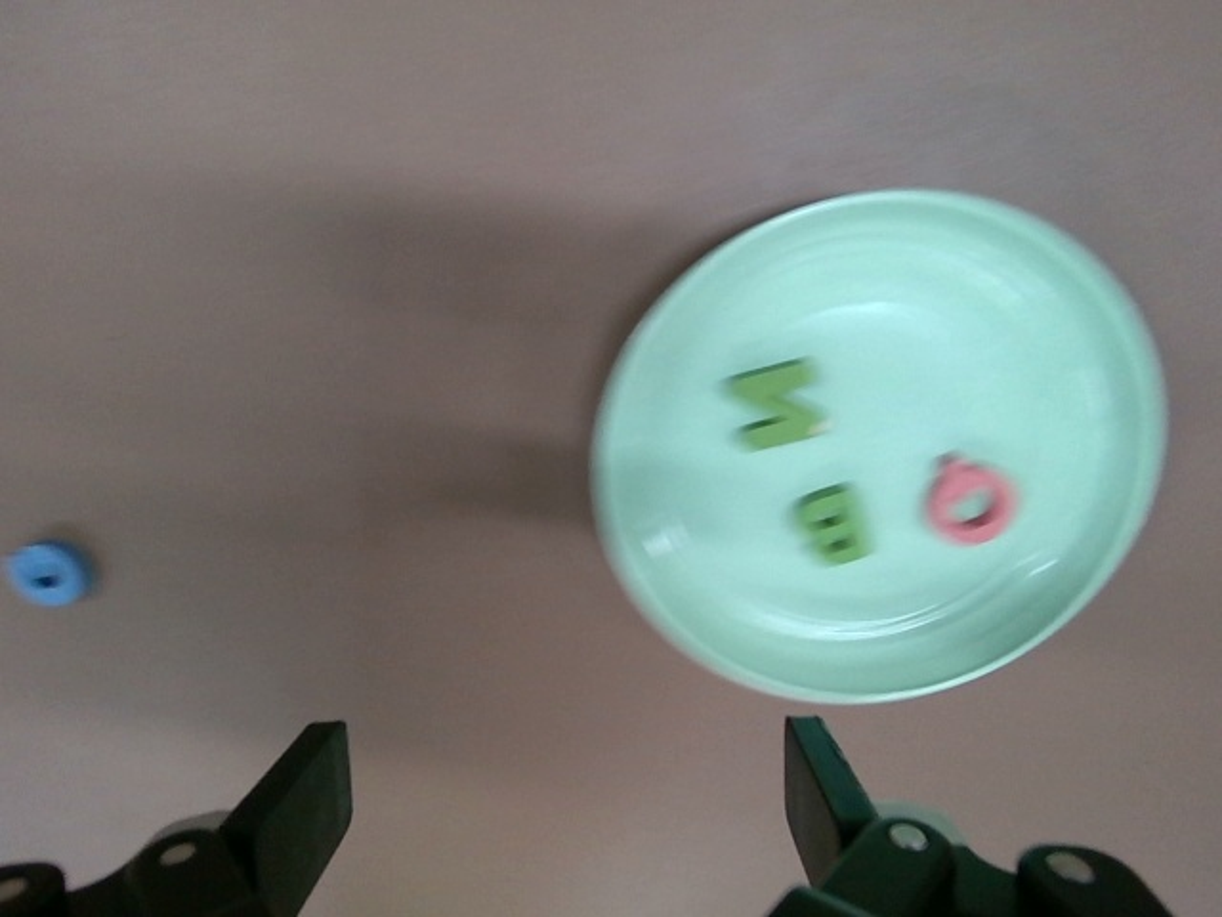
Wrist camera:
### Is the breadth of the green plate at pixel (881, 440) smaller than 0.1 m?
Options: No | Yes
No

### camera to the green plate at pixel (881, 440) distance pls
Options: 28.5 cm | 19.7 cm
28.5 cm

